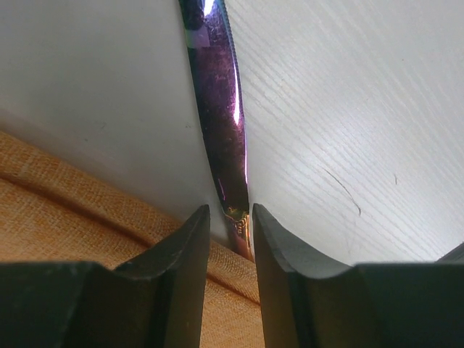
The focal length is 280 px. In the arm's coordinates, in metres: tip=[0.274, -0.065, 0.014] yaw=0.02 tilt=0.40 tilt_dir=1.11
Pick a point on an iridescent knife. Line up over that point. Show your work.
Iridescent knife: pixel (208, 35)
Where the gripper would land: (229, 207)
Gap right in the picture ~ -0.007 m
Gap up in the picture ~ 0.085 m
Picture right, in the arm's axes = (cos(yaw), sin(yaw)) = (cos(0.02), sin(0.02)) = (1.000, 0.020)
Picture up, in the arm's axes = (-sin(yaw), cos(yaw)) = (-0.020, 1.000)
Move = gap right * picture right + gap up * picture up = -0.007 * (1.000, 0.020) + 0.085 * (-0.020, 1.000) = (-0.009, 0.085) m
New position = tip + move = (0.274, -0.065) + (-0.009, 0.085) = (0.265, 0.020) m
Distance to move = sqrt((-0.009)**2 + 0.085**2) = 0.085 m
Lined up before the move (within 0.02 m)? 0.085 >= 0.02, so no
